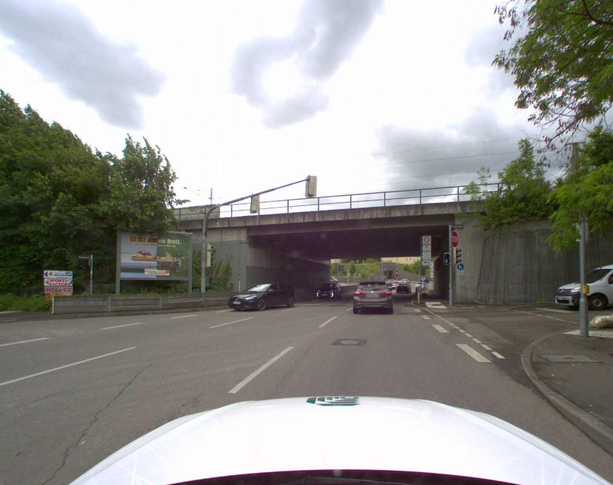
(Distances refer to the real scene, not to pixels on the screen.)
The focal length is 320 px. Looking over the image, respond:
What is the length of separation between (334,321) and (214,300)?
9285 millimetres

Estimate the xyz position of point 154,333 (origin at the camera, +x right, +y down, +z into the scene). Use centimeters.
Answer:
(-429, 258, 926)

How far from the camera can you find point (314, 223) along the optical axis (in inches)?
901

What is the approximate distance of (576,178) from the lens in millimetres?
5540

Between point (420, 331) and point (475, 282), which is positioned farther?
point (475, 282)

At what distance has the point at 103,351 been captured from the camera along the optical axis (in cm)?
690

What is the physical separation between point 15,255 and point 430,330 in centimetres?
2117

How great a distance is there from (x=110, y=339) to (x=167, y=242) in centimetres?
1165

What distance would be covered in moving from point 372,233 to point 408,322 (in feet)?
44.6

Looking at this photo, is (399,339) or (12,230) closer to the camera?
(399,339)

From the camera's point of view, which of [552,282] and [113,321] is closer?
[113,321]

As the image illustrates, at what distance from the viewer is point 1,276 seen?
18.7 m

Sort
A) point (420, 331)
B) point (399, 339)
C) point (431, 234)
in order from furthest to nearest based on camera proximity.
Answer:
point (431, 234) > point (420, 331) > point (399, 339)

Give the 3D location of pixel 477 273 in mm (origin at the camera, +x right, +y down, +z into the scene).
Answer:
(10484, 1864, 18778)

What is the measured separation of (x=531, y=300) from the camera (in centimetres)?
1492

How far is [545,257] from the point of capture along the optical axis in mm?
15044

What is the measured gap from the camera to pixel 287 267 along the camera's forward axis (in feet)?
103

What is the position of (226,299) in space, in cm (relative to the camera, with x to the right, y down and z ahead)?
(-458, 325, 1865)

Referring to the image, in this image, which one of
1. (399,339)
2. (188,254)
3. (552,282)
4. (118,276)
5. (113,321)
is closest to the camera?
(399,339)

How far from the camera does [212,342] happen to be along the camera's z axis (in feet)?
25.4

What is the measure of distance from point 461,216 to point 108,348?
18.3 meters

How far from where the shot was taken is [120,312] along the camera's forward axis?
15306 mm

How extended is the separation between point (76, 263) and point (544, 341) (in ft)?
79.7
